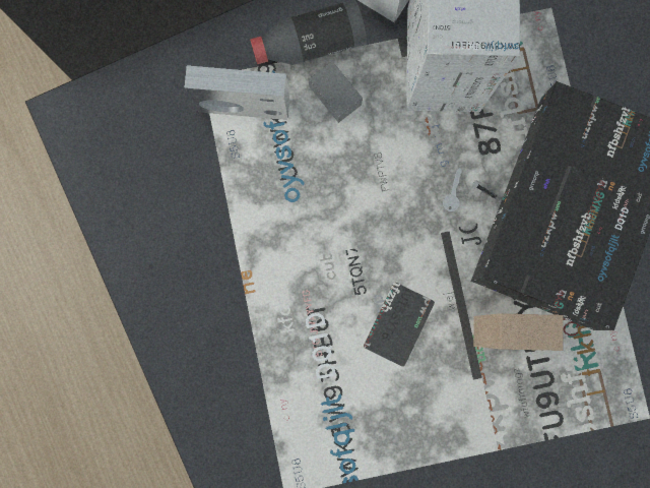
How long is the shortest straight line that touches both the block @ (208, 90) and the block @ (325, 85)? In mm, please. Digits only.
28
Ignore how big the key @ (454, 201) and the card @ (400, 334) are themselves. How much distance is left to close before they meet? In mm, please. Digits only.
103
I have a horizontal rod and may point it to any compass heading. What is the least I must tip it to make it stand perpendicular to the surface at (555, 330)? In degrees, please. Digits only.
90
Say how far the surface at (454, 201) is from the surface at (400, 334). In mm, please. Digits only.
170
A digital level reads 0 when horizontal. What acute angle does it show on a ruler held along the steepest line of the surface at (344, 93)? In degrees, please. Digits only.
0
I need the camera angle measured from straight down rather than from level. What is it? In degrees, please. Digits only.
6
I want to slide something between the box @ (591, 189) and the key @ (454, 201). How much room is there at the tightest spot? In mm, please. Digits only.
45
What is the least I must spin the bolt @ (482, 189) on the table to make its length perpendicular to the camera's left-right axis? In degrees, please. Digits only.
58
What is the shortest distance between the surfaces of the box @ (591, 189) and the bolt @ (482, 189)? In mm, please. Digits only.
7
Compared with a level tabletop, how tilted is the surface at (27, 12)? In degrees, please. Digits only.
90
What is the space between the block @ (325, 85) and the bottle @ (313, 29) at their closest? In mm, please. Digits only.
11
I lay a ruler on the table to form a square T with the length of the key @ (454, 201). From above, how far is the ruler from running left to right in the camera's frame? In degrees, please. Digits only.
5
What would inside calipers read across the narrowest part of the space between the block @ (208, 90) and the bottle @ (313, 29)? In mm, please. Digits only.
33
